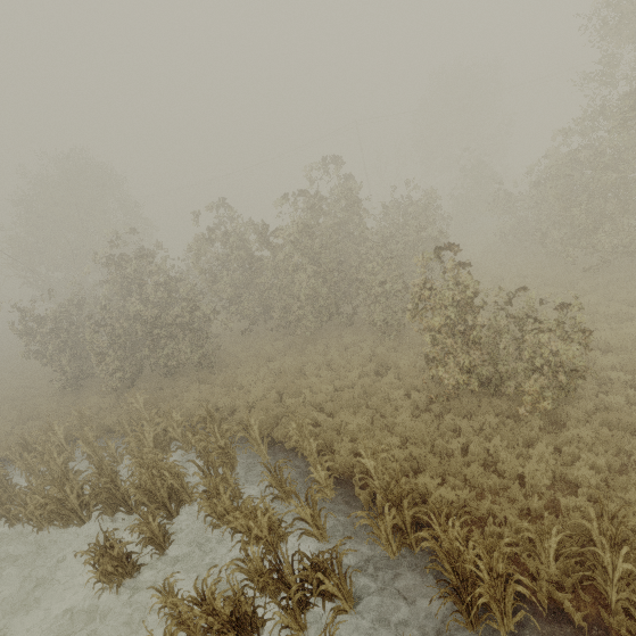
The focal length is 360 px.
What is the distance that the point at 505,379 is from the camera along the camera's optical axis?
9489mm

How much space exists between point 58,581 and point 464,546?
10092 mm

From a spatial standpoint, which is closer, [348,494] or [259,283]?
[348,494]

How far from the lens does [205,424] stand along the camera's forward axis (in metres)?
11.1

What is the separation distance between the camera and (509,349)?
894 centimetres

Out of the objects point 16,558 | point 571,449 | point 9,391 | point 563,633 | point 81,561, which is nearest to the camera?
point 563,633

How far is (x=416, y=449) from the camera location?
8.62 meters

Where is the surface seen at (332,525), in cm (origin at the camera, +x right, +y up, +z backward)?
(35, -470, -811)

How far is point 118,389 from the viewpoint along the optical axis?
1779 cm

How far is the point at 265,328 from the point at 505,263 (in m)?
14.1

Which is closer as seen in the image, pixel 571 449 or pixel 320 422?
pixel 571 449

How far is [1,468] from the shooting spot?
480 inches

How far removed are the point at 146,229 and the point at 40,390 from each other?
1843 centimetres

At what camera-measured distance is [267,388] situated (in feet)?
46.7

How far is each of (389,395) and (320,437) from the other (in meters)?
2.84

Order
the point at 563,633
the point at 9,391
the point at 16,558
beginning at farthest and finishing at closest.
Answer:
the point at 9,391 > the point at 16,558 > the point at 563,633

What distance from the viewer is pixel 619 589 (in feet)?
16.8

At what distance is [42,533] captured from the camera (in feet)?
35.8

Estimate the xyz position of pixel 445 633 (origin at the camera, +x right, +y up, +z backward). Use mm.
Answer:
(2069, -5100, -5663)

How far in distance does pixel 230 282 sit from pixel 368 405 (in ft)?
33.1

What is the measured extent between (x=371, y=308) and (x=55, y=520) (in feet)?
40.5

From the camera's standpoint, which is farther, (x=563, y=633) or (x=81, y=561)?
(x=81, y=561)

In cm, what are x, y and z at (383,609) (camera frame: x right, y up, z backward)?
(118, -518, -628)
